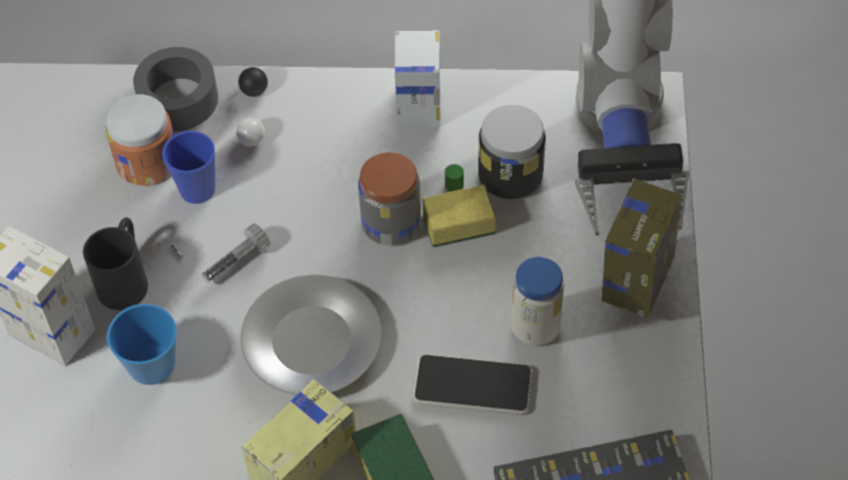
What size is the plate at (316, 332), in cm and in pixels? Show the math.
True span ≈ 17.6 cm
Edges: (241, 339), (380, 328)
Apparent span = √((380 - 241)² + (339 - 328)²) = 139 px
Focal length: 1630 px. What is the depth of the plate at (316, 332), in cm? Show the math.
Depth = focal length · true span / apparent span = 1630 · 17.6 / 139 = 206.4 cm
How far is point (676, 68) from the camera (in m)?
3.136
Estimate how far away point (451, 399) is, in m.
2.027
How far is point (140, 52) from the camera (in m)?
3.184
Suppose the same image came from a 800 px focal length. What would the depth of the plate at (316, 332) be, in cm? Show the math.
Depth = focal length · true span / apparent span = 800 · 17.6 / 139 = 101.3 cm
